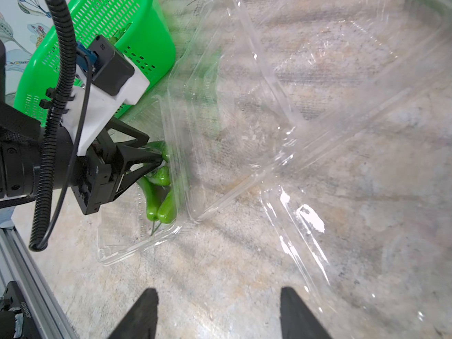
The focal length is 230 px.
Left or right: which way must the jaws travel to line up with the container located at [409, 208]?
right
What advance is still needed to bring the fingertips level with the container located at [409, 208]?
0.083 metres
